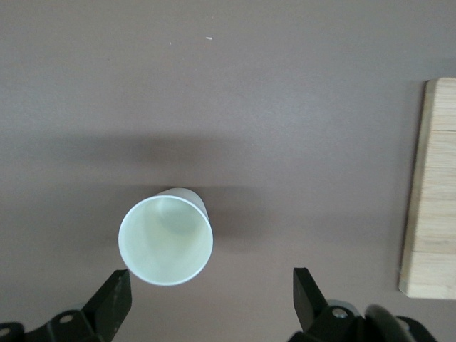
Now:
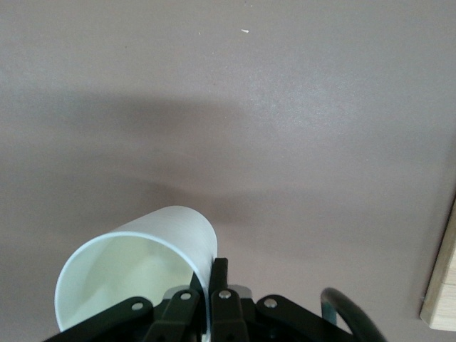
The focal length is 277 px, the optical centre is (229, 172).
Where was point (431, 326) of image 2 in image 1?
[408, 295]
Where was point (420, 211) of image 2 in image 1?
[384, 186]
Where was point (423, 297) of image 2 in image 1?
[398, 268]
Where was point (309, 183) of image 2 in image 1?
[279, 167]
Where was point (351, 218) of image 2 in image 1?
[322, 197]
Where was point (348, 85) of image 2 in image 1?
[304, 77]
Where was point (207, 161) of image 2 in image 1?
[186, 153]
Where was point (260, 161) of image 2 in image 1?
[233, 150]
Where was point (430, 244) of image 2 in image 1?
[398, 216]
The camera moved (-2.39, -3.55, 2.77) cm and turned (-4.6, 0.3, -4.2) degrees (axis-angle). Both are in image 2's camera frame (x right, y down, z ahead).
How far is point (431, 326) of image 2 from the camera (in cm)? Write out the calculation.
Match in image 1: (408, 295)
Lens distortion: small
Without the rotation = (408, 295) rotated by (4.6, -0.3, 4.2) degrees = (392, 281)
Shift in y = 281 - 326 = -45 px
Pixels from centre = 281 - 172 = 109 px
Depth = (focal length * move down - pixels from centre * move ahead) / shift = (277 * (-3.55) - 109 * 2.77) / (-45) = (-983.35 - 301.93) / (-45) = -1285.28 / (-45) = 28.6 cm
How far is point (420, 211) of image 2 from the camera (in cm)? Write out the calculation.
Match in image 1: (384, 186)
Lens distortion: small
Without the rotation = (384, 186) rotated by (4.6, -0.3, 4.2) degrees = (381, 175)
Shift in x = 381 - 420 = -39 px
Pixels from centre = 381 - 229 = 152 px
Depth = (focal length * move right - pixels from centre * move ahead) / shift = (277 * (-2.39) - 152 * 2.77) / (-39) = (-662.03 - 421.04) / (-39) = -1083.07 / (-39) = 27.8 cm
